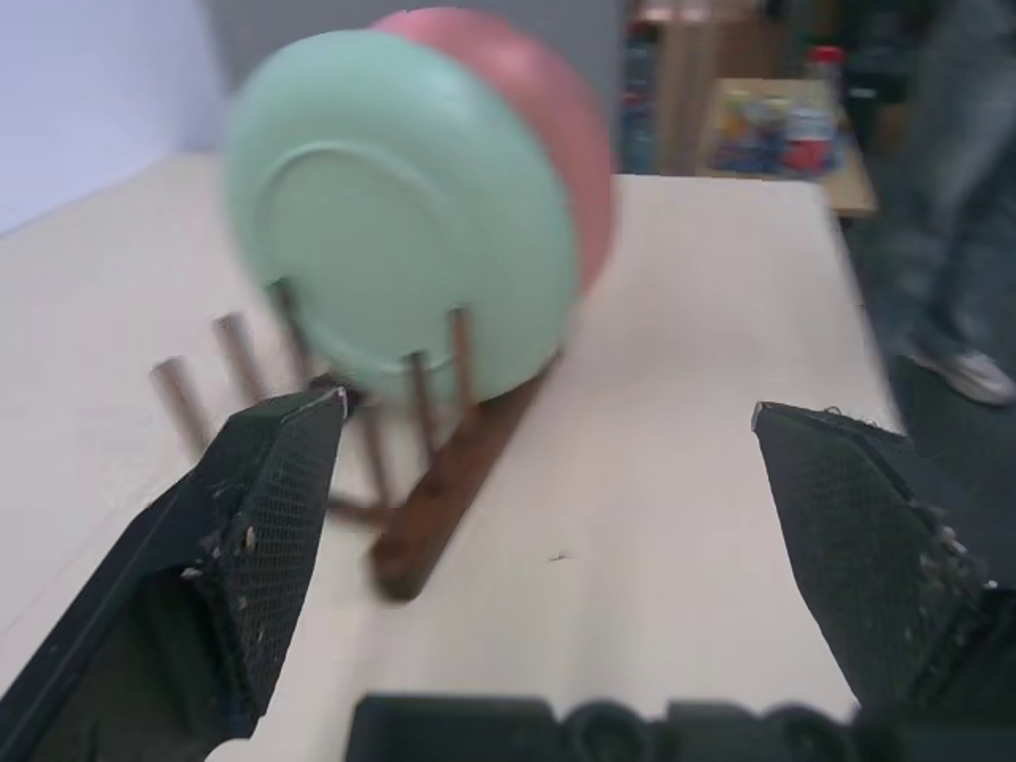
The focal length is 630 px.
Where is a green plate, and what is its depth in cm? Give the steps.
Position in the image: (389, 186)
Edges: (272, 59), (535, 373)
Span in the image = sqrt((535 - 272)**2 + (373 - 59)**2) = 410 px
Actual span ~ 18.3 cm
Distance from the camera = focal length * actual span / span in the image = 630 * 18.3 / 410 = 28.1 cm
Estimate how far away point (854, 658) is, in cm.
7.7
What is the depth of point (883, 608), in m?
0.072
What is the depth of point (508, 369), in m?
0.309
